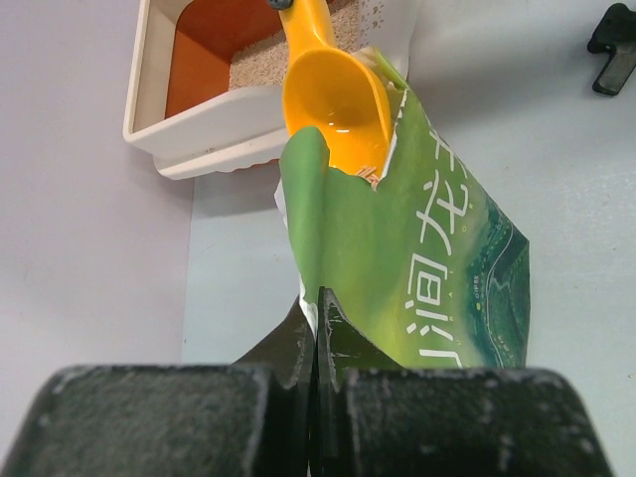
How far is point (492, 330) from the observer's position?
0.845 ft

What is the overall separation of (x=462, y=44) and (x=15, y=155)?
534mm

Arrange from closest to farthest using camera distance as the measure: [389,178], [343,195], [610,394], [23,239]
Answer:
[343,195] < [389,178] < [610,394] < [23,239]

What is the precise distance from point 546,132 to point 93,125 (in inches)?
22.03

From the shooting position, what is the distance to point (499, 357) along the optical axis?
0.26m

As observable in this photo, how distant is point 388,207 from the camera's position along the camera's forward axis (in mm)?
181

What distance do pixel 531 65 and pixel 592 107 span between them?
7.5 cm

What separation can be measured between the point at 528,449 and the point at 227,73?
0.71 meters

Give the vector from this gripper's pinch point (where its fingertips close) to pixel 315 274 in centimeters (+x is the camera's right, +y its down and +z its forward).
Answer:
(0.0, -0.7, -1.9)

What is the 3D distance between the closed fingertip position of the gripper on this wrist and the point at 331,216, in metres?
0.03

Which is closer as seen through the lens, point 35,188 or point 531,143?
point 531,143

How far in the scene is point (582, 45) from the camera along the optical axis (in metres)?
0.36

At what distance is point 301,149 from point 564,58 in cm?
35.3

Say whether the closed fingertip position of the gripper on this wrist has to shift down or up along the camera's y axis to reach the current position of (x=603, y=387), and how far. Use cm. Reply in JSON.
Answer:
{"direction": "down", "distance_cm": 10.0}

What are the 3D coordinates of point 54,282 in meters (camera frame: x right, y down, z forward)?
(-0.332, 0.051, 0.477)

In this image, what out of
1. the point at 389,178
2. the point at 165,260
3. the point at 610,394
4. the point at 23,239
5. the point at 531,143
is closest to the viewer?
the point at 389,178

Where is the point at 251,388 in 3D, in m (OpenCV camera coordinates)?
(-0.006, 0.013, 0.034)

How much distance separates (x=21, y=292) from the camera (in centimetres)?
44.9

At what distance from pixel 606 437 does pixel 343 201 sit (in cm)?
31.3

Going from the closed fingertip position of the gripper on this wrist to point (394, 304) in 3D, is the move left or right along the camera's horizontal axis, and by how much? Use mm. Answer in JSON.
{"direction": "right", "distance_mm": 35}

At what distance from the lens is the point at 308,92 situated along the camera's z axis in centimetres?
21.8

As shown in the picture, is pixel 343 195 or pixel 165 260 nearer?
pixel 343 195

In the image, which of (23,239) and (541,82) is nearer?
(541,82)

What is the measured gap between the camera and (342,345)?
0.09m

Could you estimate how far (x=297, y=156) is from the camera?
14.7cm

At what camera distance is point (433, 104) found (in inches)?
17.20

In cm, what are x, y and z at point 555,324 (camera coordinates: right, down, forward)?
(20.4, 7.2, 33.7)
